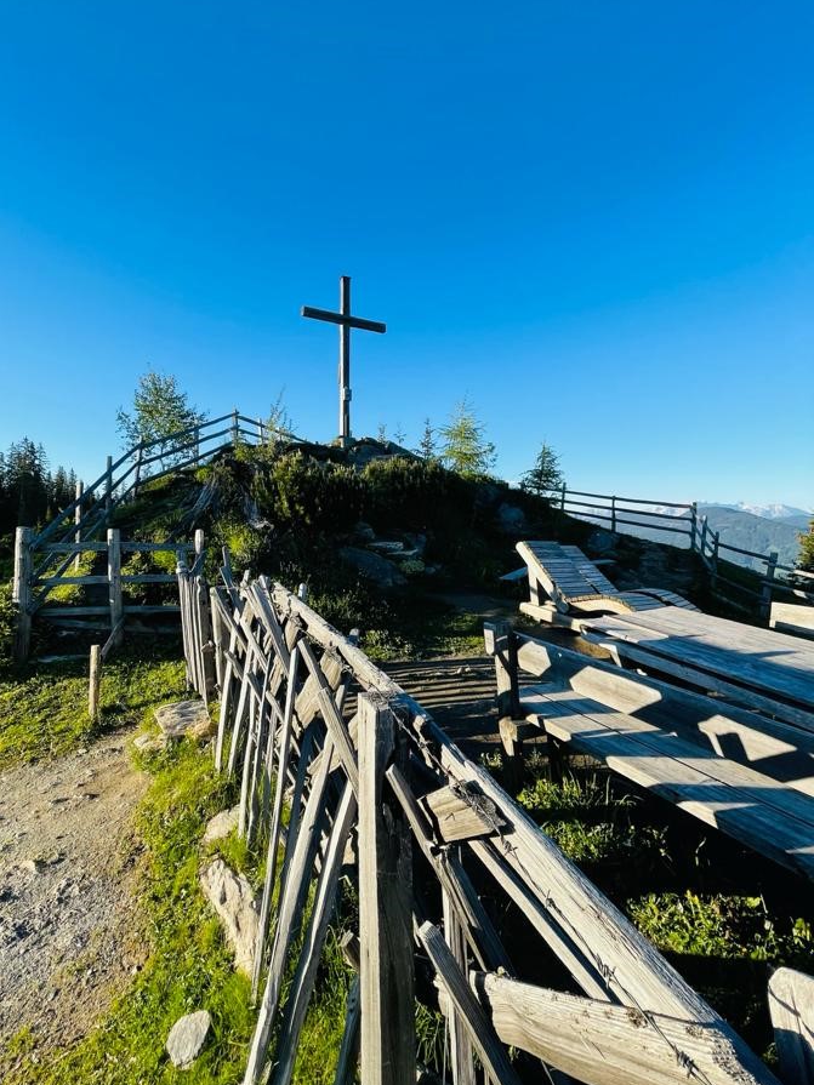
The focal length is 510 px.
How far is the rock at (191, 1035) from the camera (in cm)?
294.3
